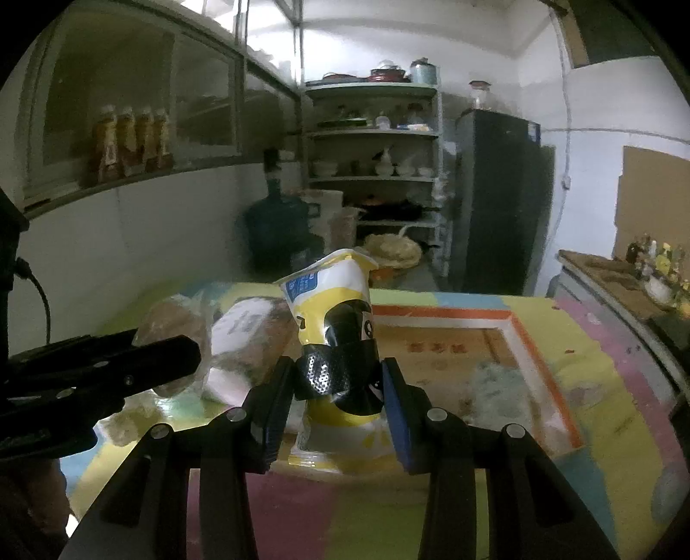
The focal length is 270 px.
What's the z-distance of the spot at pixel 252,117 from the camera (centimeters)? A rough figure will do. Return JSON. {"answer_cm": 115}
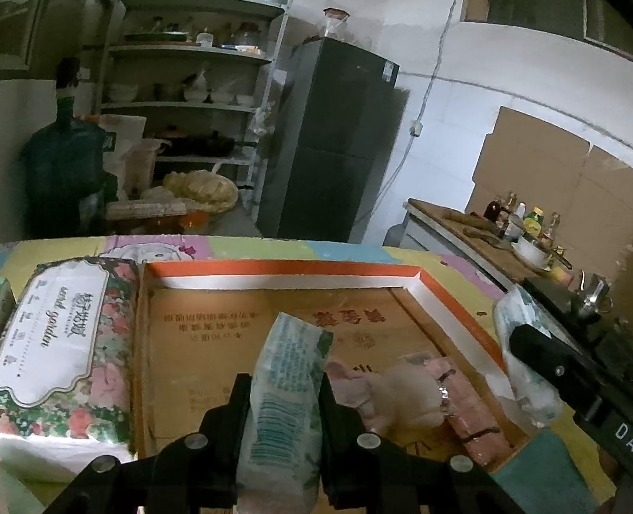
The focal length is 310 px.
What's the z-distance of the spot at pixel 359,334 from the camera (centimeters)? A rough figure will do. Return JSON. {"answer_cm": 26}
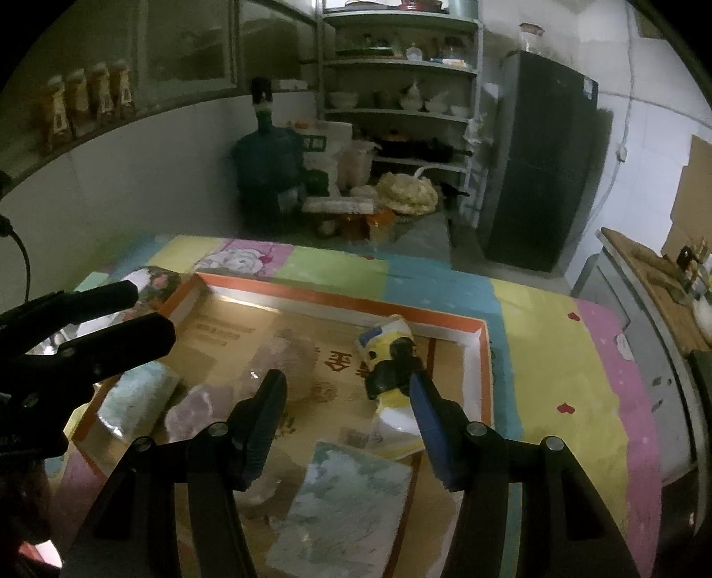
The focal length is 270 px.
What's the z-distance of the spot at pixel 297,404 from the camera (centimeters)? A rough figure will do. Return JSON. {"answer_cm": 19}
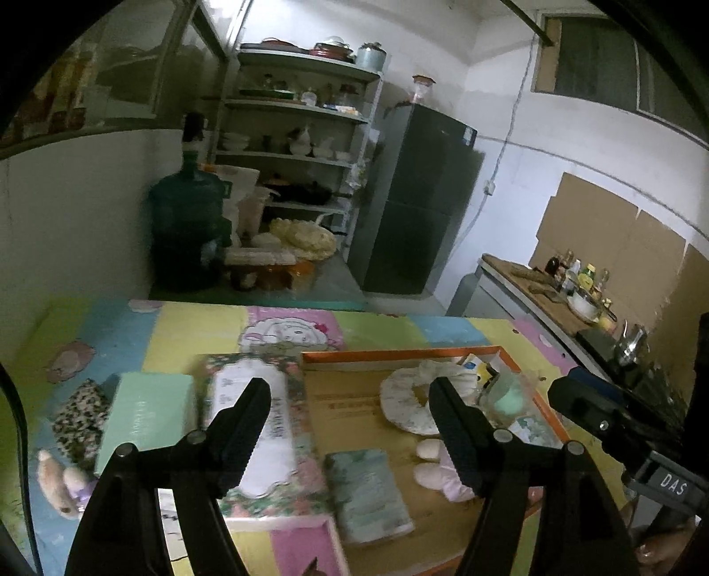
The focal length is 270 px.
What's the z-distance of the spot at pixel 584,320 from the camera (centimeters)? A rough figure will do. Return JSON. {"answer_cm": 83}
